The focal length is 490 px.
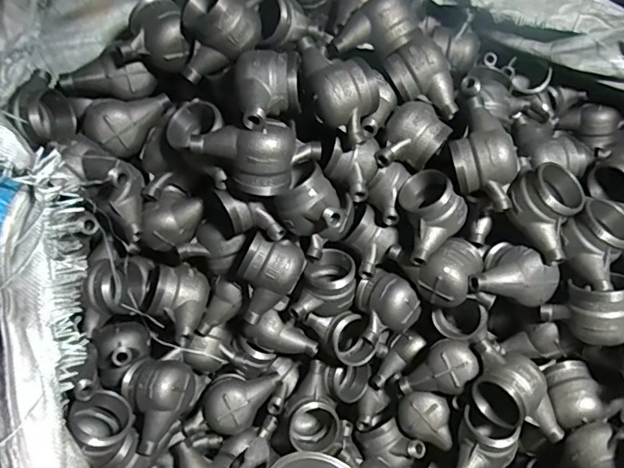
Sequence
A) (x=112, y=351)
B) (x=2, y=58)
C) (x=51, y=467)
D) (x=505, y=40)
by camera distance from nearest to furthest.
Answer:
(x=51, y=467)
(x=2, y=58)
(x=112, y=351)
(x=505, y=40)

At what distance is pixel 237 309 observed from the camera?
30.07 inches

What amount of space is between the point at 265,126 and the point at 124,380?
43.0cm

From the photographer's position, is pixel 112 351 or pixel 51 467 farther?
pixel 112 351

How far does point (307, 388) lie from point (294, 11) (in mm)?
571

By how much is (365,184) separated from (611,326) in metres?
0.369

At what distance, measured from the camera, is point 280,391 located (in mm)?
802

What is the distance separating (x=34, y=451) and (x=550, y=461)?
64.5cm

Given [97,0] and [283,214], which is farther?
[97,0]

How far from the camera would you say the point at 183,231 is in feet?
2.421

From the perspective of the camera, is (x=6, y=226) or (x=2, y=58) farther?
(x=2, y=58)

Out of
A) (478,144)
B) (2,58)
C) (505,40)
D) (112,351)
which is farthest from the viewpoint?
(505,40)

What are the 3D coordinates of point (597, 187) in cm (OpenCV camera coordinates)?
(47.1, -7.7, 77.2)

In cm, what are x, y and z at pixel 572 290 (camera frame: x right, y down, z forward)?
(34.9, 7.6, 62.9)

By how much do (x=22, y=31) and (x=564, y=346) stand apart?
80.8 cm

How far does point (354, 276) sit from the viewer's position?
728 mm

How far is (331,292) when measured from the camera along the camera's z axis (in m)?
0.718

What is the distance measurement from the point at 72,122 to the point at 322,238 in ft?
1.314

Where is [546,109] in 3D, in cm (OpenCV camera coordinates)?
(44.4, -23.5, 89.4)

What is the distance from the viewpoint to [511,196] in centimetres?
65.8

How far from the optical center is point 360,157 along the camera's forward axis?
2.224ft

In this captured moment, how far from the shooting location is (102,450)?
66.2 cm

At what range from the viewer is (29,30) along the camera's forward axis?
575 millimetres
